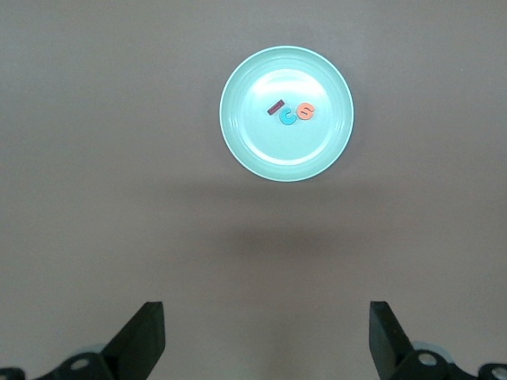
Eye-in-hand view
- How far must the fingertips go to be at the green plate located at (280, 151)?
A: 9.6 cm
B: 38.6 cm
C: 19.2 cm
- B
